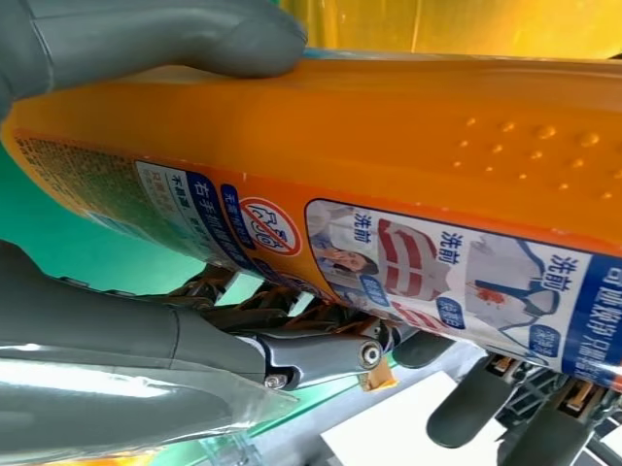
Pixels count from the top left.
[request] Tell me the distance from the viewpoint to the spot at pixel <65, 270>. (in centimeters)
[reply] I'd say 27.2cm.
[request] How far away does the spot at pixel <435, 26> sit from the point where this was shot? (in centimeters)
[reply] Depth: 29.4cm.
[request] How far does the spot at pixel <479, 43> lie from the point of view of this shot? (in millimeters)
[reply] Around 321mm.
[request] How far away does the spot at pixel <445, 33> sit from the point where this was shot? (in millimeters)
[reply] Roughly 302mm from the viewpoint.
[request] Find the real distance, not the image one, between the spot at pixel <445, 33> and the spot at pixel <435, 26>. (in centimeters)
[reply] ~1.2cm
